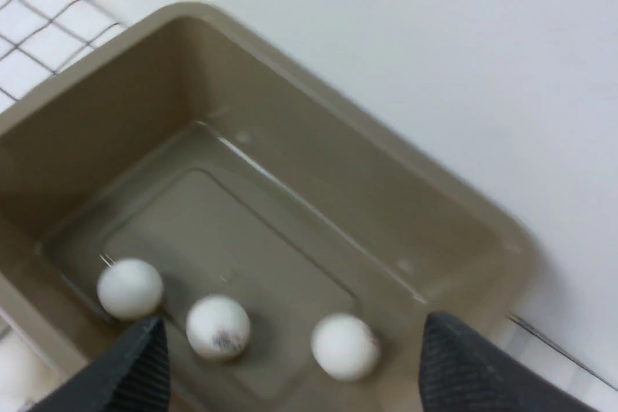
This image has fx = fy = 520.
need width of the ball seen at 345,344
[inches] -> About 1.6 inches.
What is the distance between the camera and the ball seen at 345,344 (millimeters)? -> Close to 296 millimeters.
